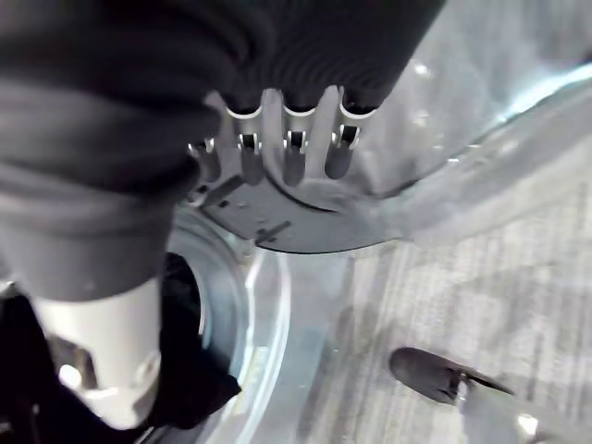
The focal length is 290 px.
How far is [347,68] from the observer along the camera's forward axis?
0.256ft

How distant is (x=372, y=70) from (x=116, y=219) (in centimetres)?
7.6

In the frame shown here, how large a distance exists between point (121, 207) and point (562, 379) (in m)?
0.624

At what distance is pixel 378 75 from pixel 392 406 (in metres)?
0.611

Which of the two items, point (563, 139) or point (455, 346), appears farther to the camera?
point (455, 346)

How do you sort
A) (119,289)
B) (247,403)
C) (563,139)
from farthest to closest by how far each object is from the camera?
(247,403)
(563,139)
(119,289)

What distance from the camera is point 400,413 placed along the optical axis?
0.537 meters

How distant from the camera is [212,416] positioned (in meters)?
0.376

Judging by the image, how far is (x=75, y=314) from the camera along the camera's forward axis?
0.225 ft

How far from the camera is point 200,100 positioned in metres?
0.063

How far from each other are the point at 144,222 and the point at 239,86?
4.0cm

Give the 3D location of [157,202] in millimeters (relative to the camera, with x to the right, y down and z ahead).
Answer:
(-29, -8, 65)

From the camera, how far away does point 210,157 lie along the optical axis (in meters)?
0.163

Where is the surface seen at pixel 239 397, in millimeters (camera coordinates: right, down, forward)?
(-70, 220, 402)

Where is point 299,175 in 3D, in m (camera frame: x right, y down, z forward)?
(0.007, -0.043, 0.196)

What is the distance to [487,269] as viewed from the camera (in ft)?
1.719

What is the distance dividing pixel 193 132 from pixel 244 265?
0.326m

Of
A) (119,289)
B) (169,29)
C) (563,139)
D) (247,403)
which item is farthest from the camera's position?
(247,403)

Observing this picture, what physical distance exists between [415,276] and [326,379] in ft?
0.946

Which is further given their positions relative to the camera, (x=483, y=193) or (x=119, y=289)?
(x=483, y=193)

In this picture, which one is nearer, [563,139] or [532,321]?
[563,139]

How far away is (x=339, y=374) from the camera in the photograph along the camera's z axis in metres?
0.612

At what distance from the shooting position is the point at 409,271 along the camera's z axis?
0.587 meters
